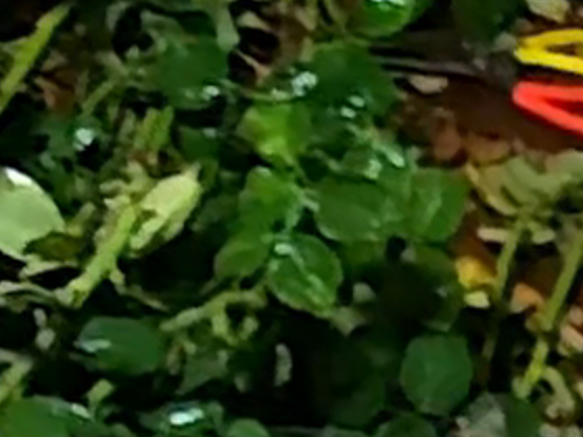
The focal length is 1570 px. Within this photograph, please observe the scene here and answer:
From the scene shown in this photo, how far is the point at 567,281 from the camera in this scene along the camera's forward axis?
784mm

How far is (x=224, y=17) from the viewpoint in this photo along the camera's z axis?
949mm

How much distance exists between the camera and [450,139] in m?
0.866

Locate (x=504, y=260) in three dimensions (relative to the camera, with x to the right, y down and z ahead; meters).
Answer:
(0.108, 0.021, 0.799)

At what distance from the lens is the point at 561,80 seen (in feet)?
3.115

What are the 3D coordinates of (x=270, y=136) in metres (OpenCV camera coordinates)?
(-0.008, -0.030, 0.578)

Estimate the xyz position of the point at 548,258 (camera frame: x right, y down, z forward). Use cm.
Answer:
(13.1, 2.0, 80.5)

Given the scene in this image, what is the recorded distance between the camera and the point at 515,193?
0.844 metres

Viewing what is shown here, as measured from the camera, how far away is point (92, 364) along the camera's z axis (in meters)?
0.506

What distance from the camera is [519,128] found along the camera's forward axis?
2.956 ft

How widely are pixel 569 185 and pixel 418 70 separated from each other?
0.148m

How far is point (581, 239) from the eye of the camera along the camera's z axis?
2.675 ft

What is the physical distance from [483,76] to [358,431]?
398mm

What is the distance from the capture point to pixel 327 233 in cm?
57.6

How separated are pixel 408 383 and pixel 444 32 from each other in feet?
1.320

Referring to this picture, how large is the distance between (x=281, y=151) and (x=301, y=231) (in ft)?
0.099
